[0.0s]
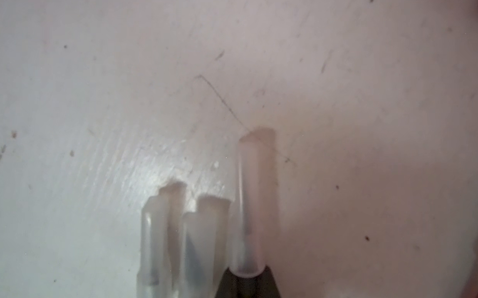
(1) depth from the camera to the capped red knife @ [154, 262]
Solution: ~10.1 centimeters
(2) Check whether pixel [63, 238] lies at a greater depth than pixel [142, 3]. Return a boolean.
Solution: True
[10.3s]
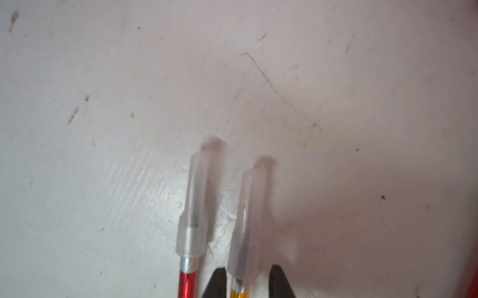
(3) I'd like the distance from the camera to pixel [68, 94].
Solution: ~12.8 centimeters
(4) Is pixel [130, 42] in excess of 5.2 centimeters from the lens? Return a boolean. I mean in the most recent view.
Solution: True
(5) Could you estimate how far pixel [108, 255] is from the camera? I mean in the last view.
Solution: ~13.2 centimeters
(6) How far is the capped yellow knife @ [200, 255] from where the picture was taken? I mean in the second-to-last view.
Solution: ~9.7 centimeters
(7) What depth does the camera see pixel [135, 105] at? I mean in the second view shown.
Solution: ~12.0 centimeters
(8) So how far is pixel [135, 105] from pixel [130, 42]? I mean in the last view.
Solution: ~2.7 centimeters
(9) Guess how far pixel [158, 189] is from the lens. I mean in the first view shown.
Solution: ~9.9 centimeters
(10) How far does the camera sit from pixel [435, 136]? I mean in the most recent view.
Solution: ~9.3 centimeters
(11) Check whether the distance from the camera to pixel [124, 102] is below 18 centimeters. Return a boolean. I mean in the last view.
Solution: True
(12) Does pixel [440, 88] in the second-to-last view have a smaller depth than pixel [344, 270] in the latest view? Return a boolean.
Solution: True
